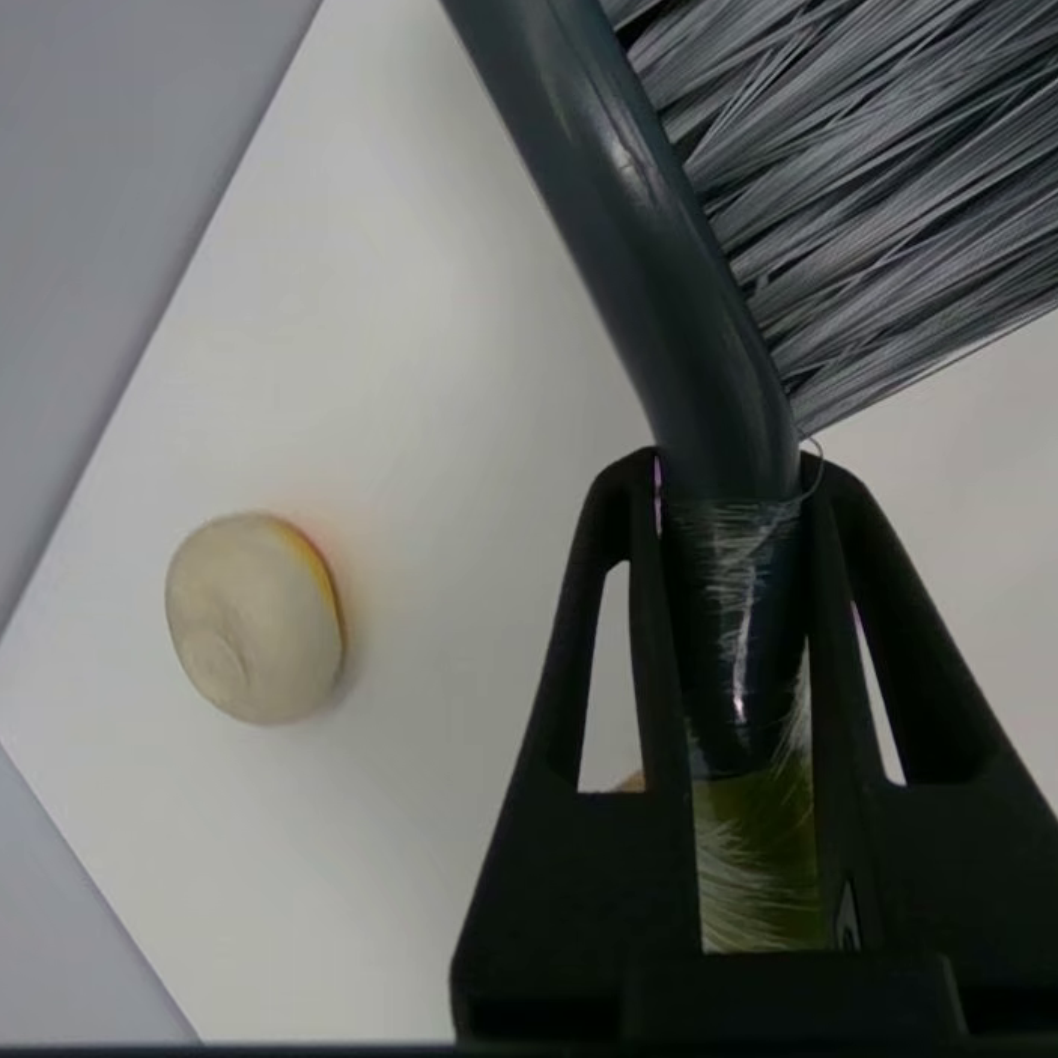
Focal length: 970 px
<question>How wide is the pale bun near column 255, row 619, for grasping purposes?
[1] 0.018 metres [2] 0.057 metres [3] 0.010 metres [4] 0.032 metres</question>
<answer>2</answer>
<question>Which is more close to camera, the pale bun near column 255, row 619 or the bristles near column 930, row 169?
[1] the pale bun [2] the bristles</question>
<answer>2</answer>
